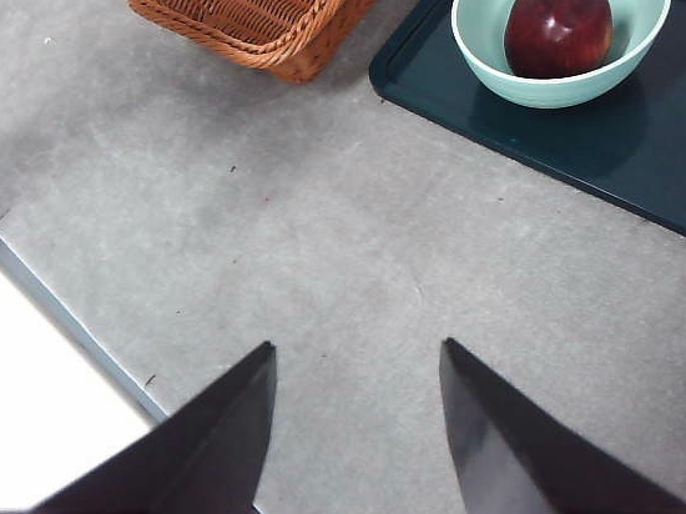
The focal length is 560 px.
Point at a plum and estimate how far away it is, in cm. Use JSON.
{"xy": [558, 26], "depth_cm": 32.1}
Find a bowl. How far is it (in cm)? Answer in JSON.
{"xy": [483, 1], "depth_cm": 36.6}
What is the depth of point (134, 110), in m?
0.48
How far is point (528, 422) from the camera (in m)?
0.09
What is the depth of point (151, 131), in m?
0.47
